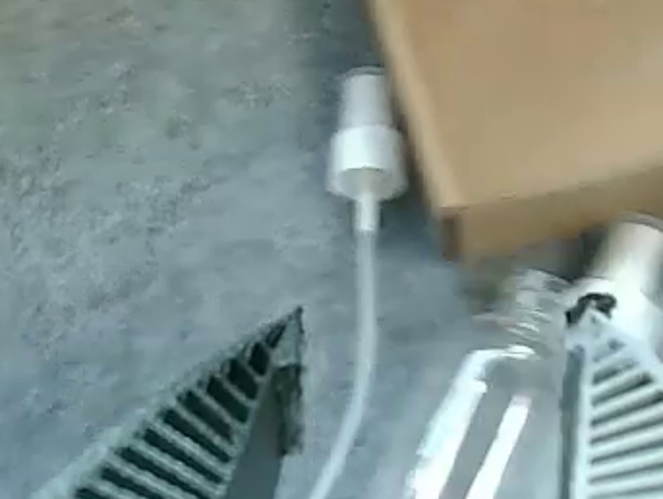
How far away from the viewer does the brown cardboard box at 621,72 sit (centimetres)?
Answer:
About 28.8 centimetres.
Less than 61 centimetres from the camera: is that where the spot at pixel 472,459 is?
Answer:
Yes.
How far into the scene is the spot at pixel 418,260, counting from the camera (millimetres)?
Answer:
About 278 millimetres.
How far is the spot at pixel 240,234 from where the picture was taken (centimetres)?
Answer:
About 29.1 centimetres.
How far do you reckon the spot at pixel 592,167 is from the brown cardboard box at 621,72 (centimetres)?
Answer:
About 3.6 centimetres.
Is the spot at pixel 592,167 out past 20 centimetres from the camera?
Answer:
Yes.
